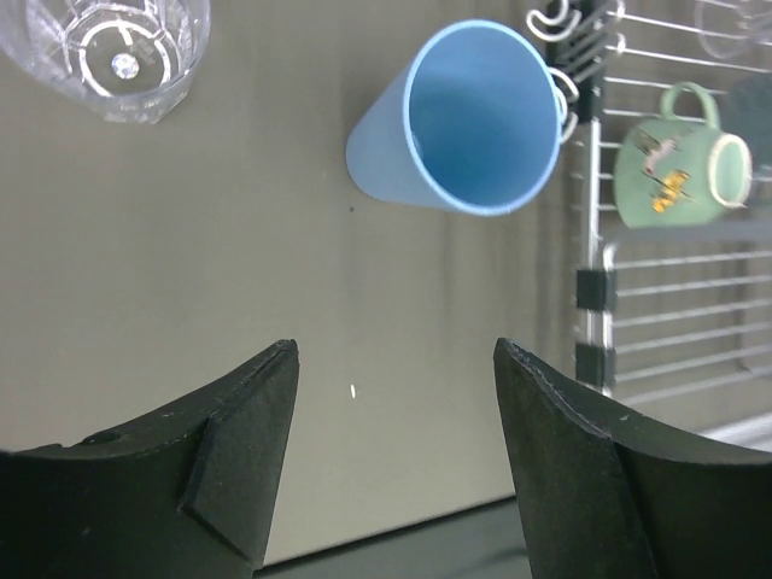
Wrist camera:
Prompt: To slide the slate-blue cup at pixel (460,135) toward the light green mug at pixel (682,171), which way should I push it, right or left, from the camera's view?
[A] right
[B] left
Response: A

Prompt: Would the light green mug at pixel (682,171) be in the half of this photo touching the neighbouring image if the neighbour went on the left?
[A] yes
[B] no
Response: B

